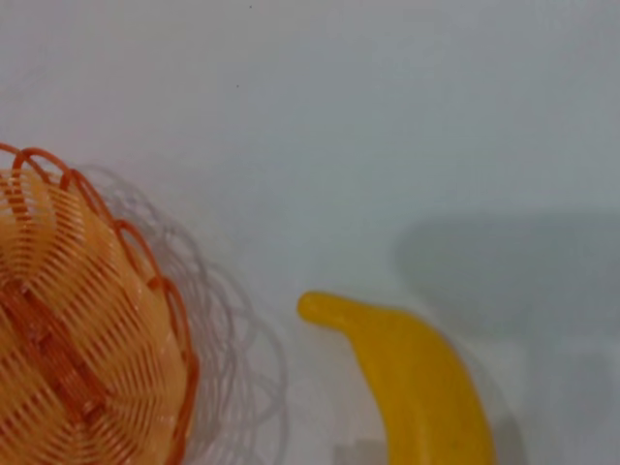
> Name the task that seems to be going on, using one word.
Pick-and-place
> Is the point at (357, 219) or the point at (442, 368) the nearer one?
point at (442, 368)
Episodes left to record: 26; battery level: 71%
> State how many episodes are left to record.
There are 26 episodes left to record.
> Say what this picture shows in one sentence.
A yellow banana and an orange woven basket are on a pale grey surface.
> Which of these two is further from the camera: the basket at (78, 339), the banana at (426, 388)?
basket
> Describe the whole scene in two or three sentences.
An orange woven basket with a looped rim is partly in view at the left, and a smooth yellow banana extends past the bottom edge. Both are on a plain, pale grey surface. Soft shadows fall beside the basket and across the right side.
